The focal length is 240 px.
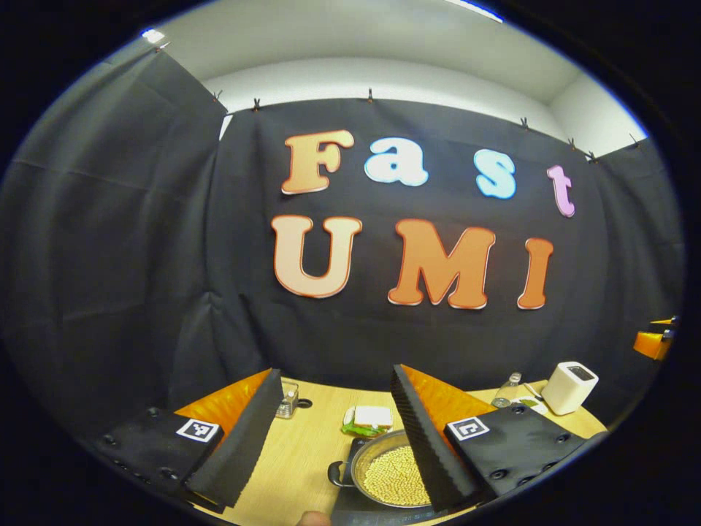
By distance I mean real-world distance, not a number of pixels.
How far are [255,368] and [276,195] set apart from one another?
761 mm

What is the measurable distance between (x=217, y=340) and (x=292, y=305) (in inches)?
16.41

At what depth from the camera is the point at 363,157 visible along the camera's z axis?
72.3 centimetres

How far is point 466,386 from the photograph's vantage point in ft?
2.29

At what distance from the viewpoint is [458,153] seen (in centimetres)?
70.2

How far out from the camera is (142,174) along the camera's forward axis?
53.8 centimetres

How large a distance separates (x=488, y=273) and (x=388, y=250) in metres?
0.36

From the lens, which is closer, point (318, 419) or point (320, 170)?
point (318, 419)

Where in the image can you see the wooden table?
[302, 452]

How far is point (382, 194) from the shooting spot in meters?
0.72

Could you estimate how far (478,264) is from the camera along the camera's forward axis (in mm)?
707

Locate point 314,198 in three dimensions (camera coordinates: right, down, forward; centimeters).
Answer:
(-11.7, -24.4, 74.0)

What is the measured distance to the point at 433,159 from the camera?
708mm

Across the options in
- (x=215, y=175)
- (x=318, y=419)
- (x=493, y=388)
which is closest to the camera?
(x=318, y=419)

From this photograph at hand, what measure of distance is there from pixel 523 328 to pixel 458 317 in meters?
0.32

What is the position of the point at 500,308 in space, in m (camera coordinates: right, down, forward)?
(0.544, 0.181, 0.703)

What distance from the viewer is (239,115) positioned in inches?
32.06

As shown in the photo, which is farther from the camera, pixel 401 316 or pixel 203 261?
pixel 203 261

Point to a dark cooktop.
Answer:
(350, 505)
